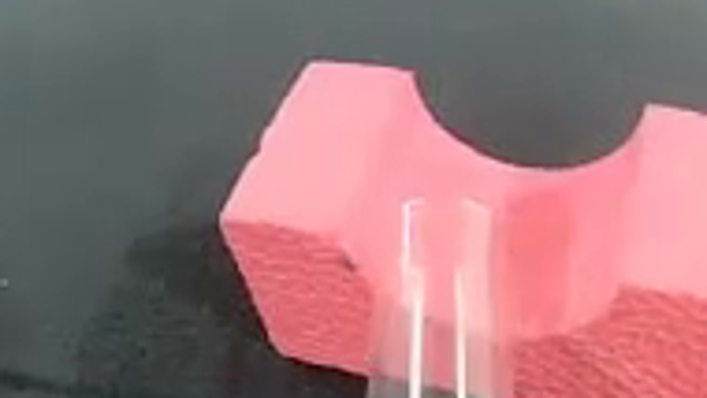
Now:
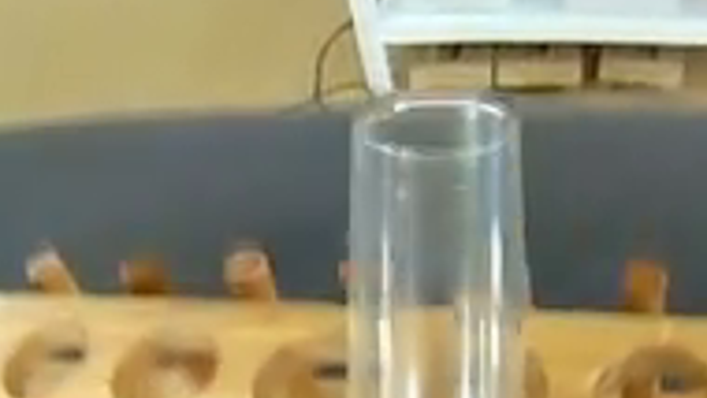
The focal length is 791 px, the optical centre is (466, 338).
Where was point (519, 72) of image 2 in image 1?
hidden
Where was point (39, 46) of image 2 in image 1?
out of view
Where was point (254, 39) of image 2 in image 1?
out of view
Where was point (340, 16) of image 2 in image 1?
out of view
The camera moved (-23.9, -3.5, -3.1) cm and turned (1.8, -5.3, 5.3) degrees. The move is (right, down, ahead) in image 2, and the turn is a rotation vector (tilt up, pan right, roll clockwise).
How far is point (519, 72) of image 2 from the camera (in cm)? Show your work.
Same point in image 1: hidden, so can't triangulate
Depth ≈ 155.9 cm
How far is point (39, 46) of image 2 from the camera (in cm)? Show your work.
Same point in image 1: out of view, so can't triangulate
Depth ≈ 207.0 cm
